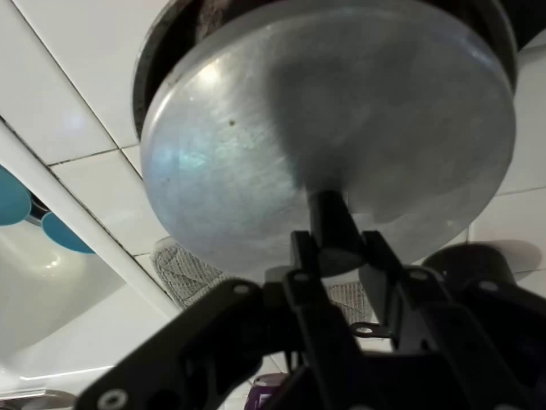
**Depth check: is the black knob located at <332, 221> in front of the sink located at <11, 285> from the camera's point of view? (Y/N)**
Y

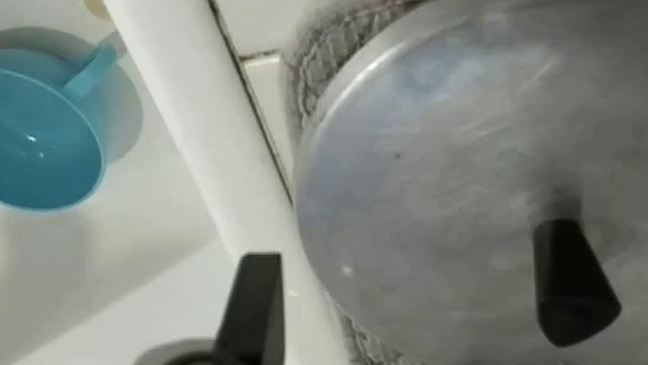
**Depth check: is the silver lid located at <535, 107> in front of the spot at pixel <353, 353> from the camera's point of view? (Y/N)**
Y

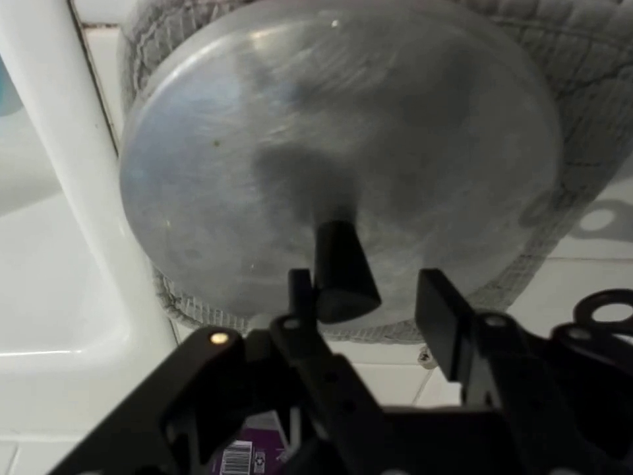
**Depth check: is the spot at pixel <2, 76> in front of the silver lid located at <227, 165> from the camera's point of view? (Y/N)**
N

